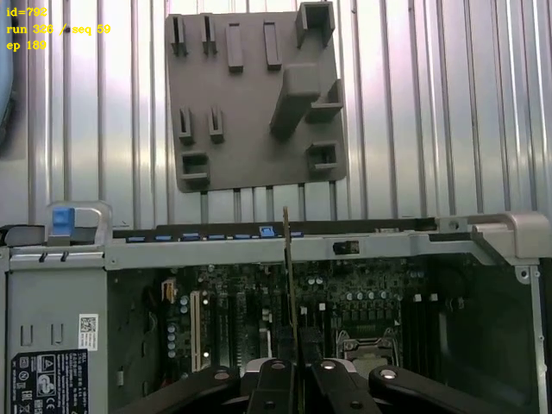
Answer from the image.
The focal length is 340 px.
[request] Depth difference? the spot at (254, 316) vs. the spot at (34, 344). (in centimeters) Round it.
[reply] 16 centimeters, approximately.
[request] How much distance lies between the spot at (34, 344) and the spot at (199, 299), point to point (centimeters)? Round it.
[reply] They're about 17 centimeters apart.
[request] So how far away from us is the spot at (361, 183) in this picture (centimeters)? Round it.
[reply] Roughly 43 centimeters.
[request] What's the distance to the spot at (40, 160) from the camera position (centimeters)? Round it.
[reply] The camera is 40 centimeters from the spot at (40, 160).
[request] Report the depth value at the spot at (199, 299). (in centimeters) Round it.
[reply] Somewhere near 38 centimeters.
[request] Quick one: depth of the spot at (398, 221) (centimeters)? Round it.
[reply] It's about 42 centimeters away.
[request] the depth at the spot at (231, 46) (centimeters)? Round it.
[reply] The depth is 41 centimeters.
